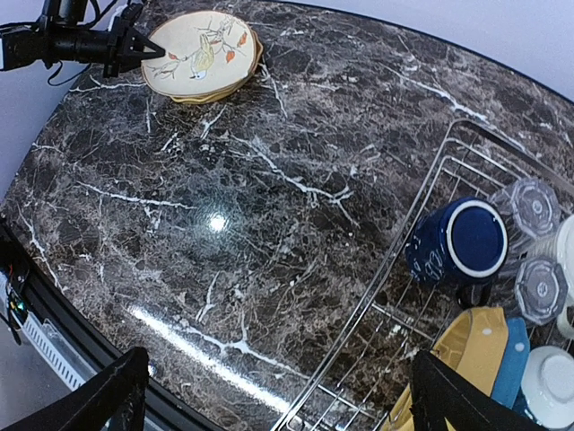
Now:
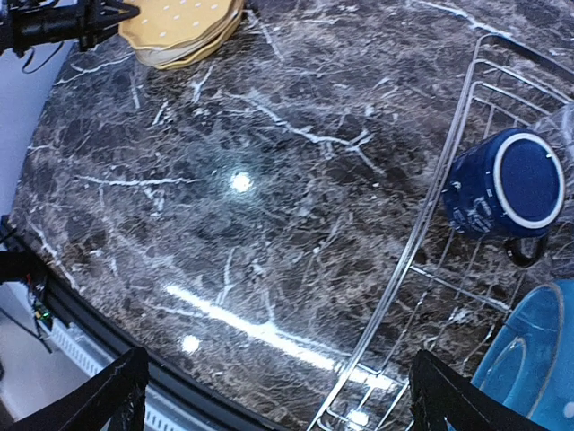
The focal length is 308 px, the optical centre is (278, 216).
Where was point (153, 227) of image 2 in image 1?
[147, 243]
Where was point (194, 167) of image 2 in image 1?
[193, 196]
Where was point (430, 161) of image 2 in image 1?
[399, 219]
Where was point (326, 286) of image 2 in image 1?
[296, 316]
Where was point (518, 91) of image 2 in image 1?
[484, 167]
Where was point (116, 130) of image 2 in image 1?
[124, 148]
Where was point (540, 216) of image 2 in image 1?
[483, 268]
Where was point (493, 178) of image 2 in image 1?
[446, 235]
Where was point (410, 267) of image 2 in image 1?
[372, 306]
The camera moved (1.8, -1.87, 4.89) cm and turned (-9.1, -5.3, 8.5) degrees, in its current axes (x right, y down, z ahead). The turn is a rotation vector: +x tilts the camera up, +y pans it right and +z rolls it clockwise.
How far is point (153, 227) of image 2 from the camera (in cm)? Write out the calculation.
In image 1: (147, 243)
Lens distortion: too large to triangulate
Depth by eye ≈ 39.0 cm
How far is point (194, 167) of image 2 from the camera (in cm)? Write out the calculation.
In image 1: (193, 196)
Lens distortion: small
Corrected for the turn = (193, 196) rotated by (9.1, 5.3, -8.5) degrees = (216, 158)
Parallax in x = 216 − 194 = 22 px
Pixels from centre = 216 − 278 = -62 px
Depth = (focal length × move right − pixels from centre × move ahead) / parallax = (308 × 1.8 − (-62) × 4.89) / 22 = (554.4 − (-303.18)) / 22 = 857.58 / 22 = 39.0 cm
